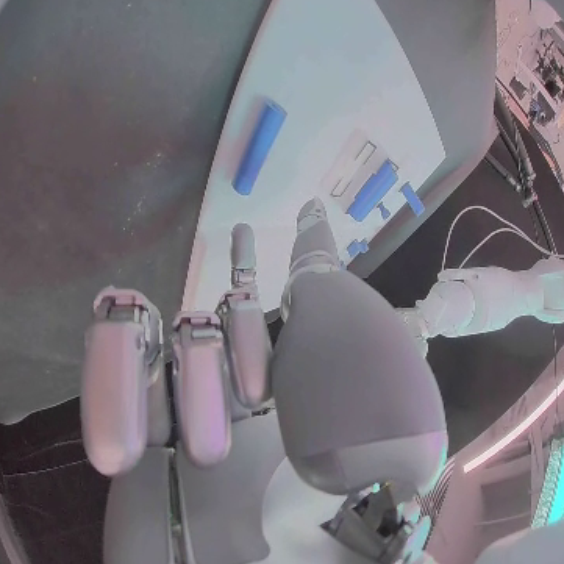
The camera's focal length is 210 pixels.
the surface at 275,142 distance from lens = 0.134 m
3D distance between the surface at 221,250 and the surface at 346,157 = 0.135 m
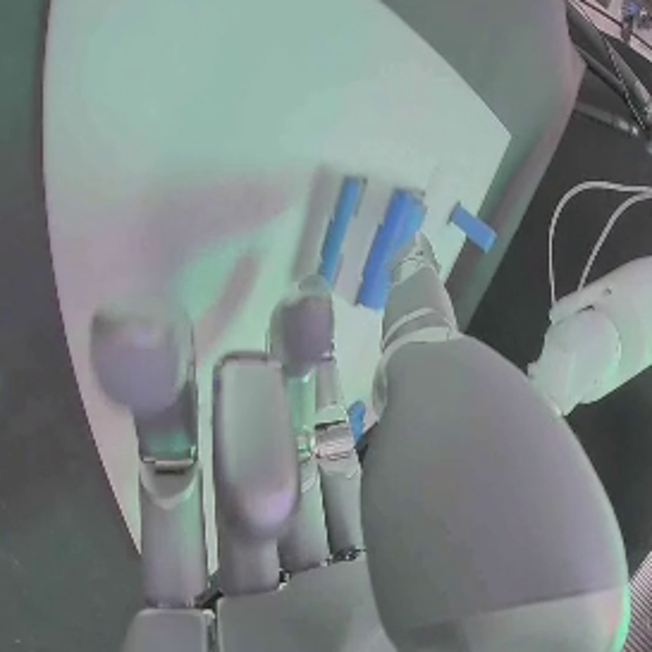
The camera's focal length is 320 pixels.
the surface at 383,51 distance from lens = 0.132 m
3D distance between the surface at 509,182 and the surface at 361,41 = 0.379 m
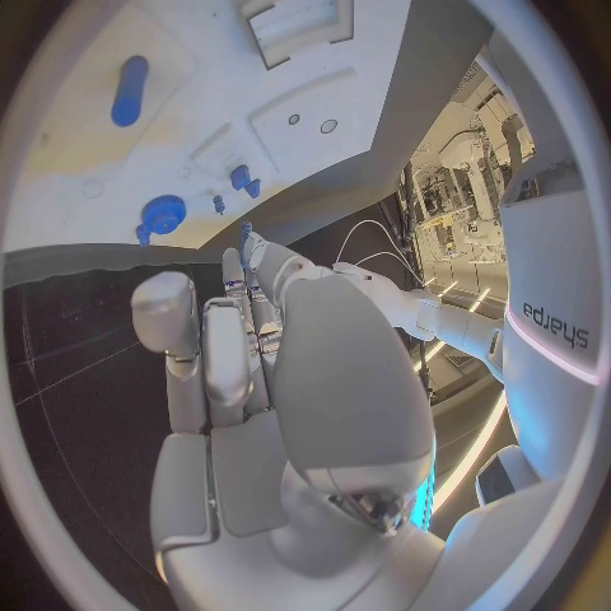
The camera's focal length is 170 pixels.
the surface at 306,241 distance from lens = 0.715 m
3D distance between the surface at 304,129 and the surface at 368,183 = 0.318 m
